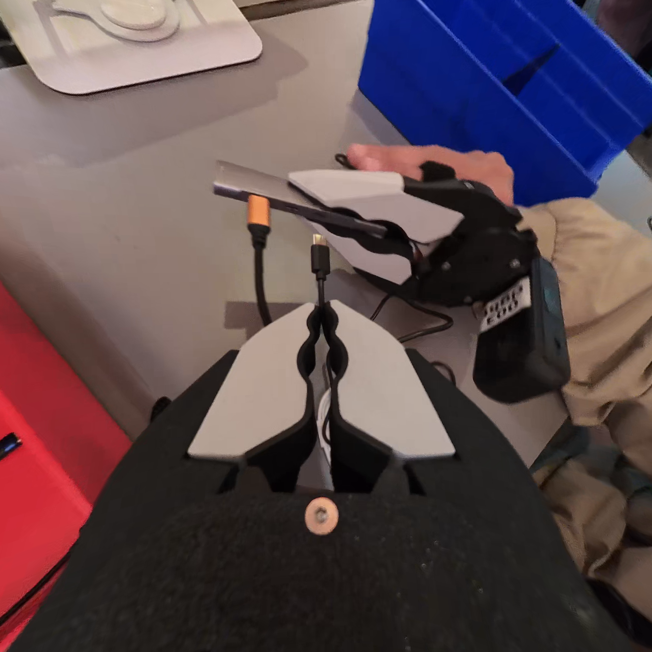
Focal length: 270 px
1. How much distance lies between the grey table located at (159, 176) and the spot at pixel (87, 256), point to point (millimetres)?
Looks like 96 millimeters.
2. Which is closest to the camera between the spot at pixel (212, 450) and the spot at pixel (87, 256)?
The spot at pixel (212, 450), by the look of it.
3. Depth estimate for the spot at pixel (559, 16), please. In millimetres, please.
Somewhere near 316 millimeters.
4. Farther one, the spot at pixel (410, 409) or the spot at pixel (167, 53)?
I'd go with the spot at pixel (167, 53).
